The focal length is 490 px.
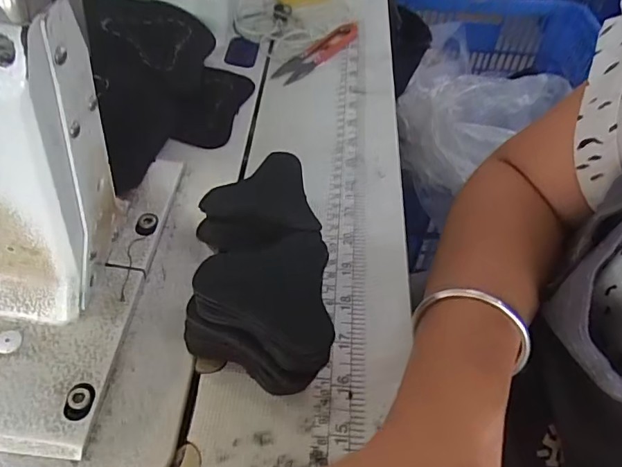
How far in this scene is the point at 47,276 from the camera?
0.785ft

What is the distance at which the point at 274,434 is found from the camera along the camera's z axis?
0.240 metres

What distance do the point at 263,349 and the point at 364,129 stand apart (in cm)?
24.9

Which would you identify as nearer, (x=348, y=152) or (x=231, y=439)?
(x=231, y=439)

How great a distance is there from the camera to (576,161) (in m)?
0.270

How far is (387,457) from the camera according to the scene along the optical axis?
0.185 meters

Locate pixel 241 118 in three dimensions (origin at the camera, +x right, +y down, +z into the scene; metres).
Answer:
(-0.059, -0.097, 0.416)

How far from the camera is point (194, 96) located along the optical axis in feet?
1.317

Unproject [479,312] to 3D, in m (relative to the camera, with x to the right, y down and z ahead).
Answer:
(0.081, 0.038, 0.236)

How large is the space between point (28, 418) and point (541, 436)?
272 millimetres

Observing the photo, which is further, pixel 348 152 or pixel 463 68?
pixel 463 68

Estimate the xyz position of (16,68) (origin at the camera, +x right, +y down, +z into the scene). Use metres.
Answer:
(-0.097, -0.054, 0.161)

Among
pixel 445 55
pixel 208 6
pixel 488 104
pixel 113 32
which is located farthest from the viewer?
pixel 445 55

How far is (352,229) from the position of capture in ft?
1.091

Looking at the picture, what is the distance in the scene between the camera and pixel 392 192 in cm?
36.2

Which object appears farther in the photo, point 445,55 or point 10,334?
point 445,55

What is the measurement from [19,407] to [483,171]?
29.2 centimetres

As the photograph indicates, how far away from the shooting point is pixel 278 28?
530 millimetres

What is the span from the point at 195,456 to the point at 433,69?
3.655ft

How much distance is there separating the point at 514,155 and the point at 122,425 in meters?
0.271

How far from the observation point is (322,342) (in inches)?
8.61

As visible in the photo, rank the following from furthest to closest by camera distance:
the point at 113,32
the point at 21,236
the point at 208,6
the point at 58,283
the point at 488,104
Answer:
the point at 488,104, the point at 208,6, the point at 113,32, the point at 58,283, the point at 21,236

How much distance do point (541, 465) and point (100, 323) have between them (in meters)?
0.255
